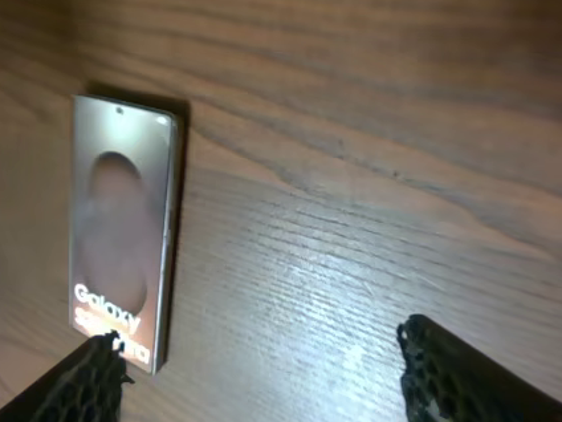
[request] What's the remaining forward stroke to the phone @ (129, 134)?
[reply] 15.5 centimeters
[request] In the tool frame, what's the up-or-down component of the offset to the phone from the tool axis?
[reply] 0.8 centimeters up
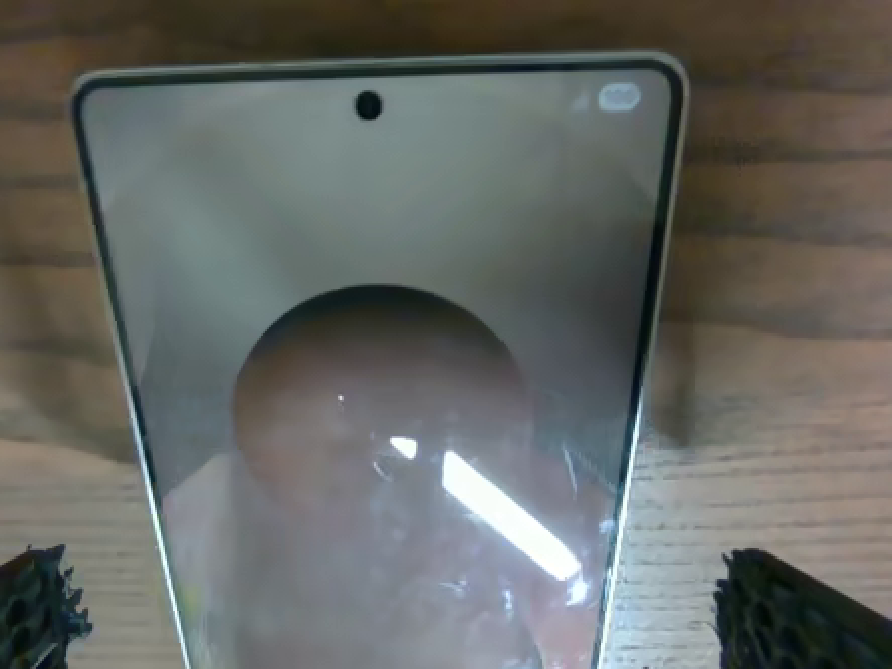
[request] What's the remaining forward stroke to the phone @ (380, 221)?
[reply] 1.4 centimeters
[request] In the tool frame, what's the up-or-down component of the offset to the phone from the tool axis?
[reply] 5.1 centimeters up
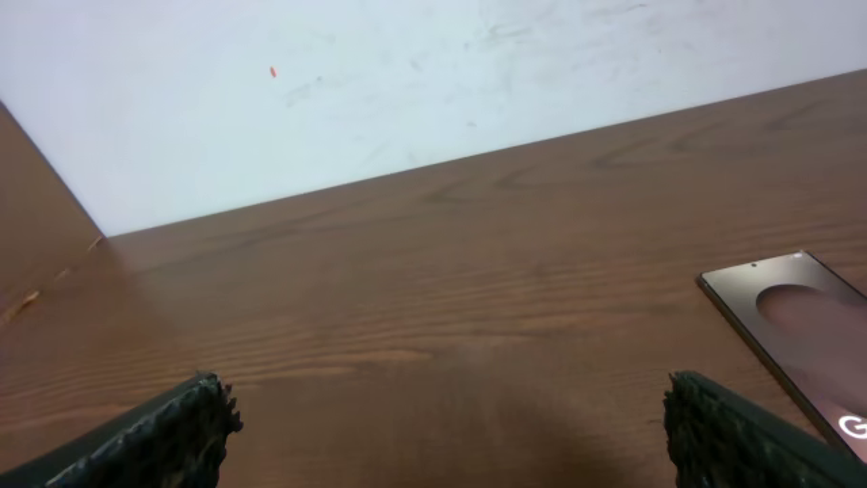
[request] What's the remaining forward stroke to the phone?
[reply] 16.2 centimeters
